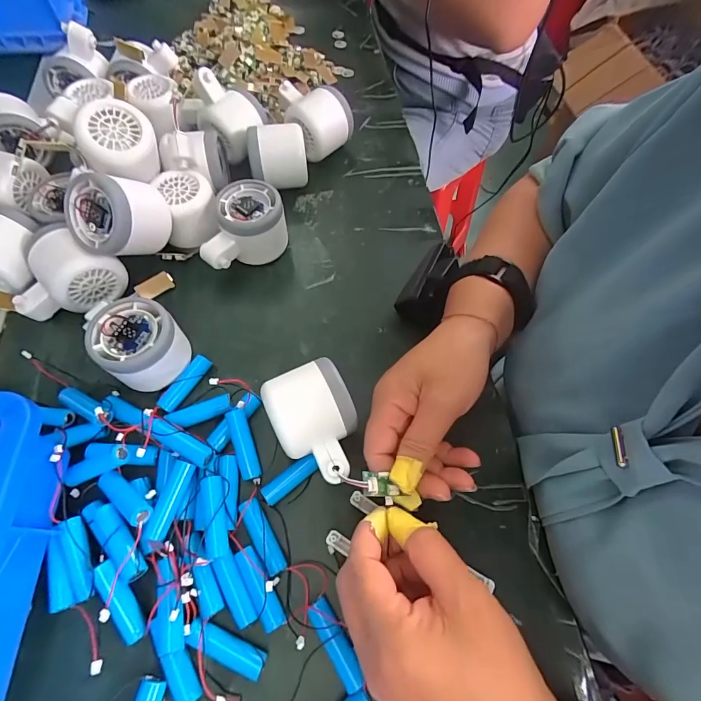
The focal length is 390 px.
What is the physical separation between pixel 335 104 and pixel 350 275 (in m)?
0.182

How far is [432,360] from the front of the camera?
0.811ft

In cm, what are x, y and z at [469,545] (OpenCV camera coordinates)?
(8.3, 13.6, 26.9)

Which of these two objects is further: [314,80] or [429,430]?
[314,80]

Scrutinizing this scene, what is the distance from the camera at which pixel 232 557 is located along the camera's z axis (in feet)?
0.830

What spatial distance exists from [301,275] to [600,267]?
0.240m

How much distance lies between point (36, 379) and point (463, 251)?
1.151m

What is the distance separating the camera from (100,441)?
0.288m

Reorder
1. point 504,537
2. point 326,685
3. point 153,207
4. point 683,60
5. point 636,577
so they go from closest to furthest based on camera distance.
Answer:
point 636,577
point 326,685
point 504,537
point 153,207
point 683,60

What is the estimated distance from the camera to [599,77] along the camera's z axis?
1.084 metres

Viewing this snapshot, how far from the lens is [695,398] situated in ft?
0.641

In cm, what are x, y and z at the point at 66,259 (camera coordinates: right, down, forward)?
(-22.2, -7.1, 30.1)

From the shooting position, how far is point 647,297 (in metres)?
0.226

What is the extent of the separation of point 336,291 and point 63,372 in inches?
9.34

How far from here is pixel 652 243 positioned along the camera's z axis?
0.230 metres

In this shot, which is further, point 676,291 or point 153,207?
point 153,207

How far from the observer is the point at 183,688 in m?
0.222

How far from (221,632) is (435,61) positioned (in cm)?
80.9

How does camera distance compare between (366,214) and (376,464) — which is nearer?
(376,464)

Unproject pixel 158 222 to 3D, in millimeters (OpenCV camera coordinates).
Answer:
(-161, -107, 324)

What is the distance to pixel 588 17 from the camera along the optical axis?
153.1 cm

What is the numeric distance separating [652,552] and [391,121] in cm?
48.4

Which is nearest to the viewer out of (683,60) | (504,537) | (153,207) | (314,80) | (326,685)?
(326,685)
